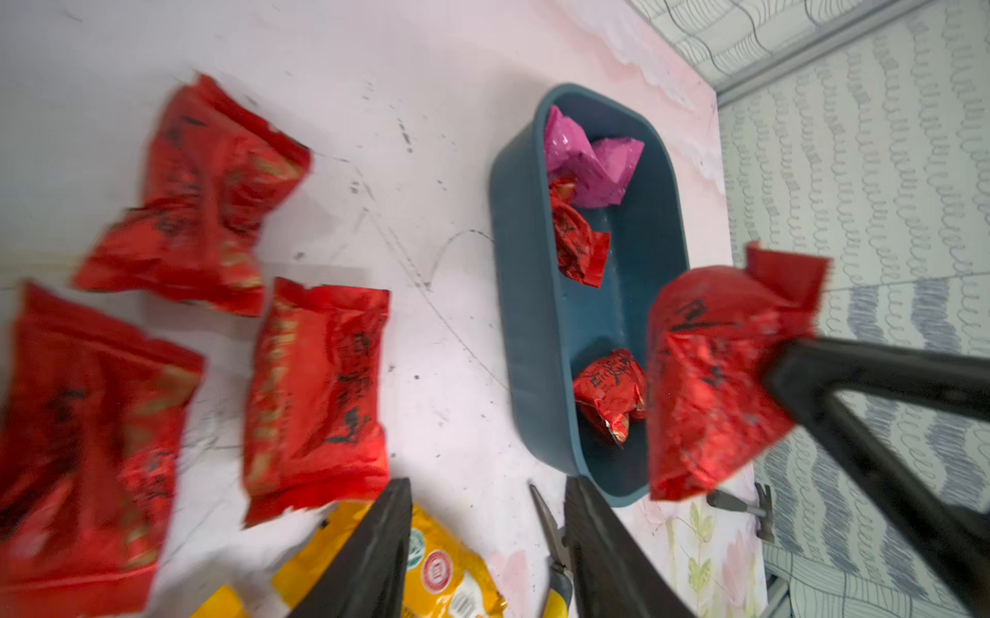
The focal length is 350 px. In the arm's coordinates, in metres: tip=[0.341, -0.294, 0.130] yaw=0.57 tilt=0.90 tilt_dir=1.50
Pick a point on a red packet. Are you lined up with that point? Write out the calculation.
Red packet: pixel (314, 436)
Where the gripper would land if it went straight down: (393, 455)
Error right in the image: about -0.031 m
Error up in the image: about 0.009 m
Image right, in the arm's axes = (cos(yaw), sin(yaw)) = (cos(0.57), sin(0.57)) = (0.842, 0.540)
Image up, in the arm's axes = (-sin(yaw), cos(yaw)) = (-0.540, 0.842)
Move = error right * image right + error up * image up = -0.031 * (0.842, 0.540) + 0.009 * (-0.540, 0.842) = (-0.031, -0.009) m
New position = tip + move = (0.341, -0.294) + (-0.031, -0.009) = (0.310, -0.303) m
Distance to move = sqrt((-0.031)^2 + (-0.009)^2) = 0.032 m
Lined up (within 0.02 m)? 0.032 >= 0.02, so no
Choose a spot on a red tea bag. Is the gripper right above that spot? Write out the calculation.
Red tea bag: pixel (104, 384)
Where the gripper would land if it went straight down: (393, 455)
Error right in the image: about -0.094 m
Error up in the image: about 0.029 m
Image right, in the arm's axes = (cos(yaw), sin(yaw)) = (cos(0.57), sin(0.57)) = (0.842, 0.540)
Image up, in the arm's axes = (-sin(yaw), cos(yaw)) = (-0.540, 0.842)
Move = error right * image right + error up * image up = -0.094 * (0.842, 0.540) + 0.029 * (-0.540, 0.842) = (-0.095, -0.026) m
New position = tip + move = (0.341, -0.294) + (-0.095, -0.026) = (0.246, -0.320) m
Distance to move = sqrt((-0.095)^2 + (-0.026)^2) = 0.098 m
Lined up (within 0.02 m)? 0.098 >= 0.02, so no
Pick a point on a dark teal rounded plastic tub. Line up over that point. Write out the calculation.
Dark teal rounded plastic tub: pixel (544, 342)
Where the gripper would land if it went straight down: (393, 455)
Error right in the image: about 0.087 m
Error up in the image: about 0.050 m
Image right, in the arm's axes = (cos(yaw), sin(yaw)) = (cos(0.57), sin(0.57)) = (0.842, 0.540)
Image up, in the arm's axes = (-sin(yaw), cos(yaw)) = (-0.540, 0.842)
Move = error right * image right + error up * image up = 0.087 * (0.842, 0.540) + 0.050 * (-0.540, 0.842) = (0.046, 0.089) m
New position = tip + move = (0.341, -0.294) + (0.046, 0.089) = (0.387, -0.205) m
Distance to move = sqrt(0.046^2 + 0.089^2) = 0.100 m
Lined up to begin with (within 0.02 m)? 0.100 >= 0.02, so no
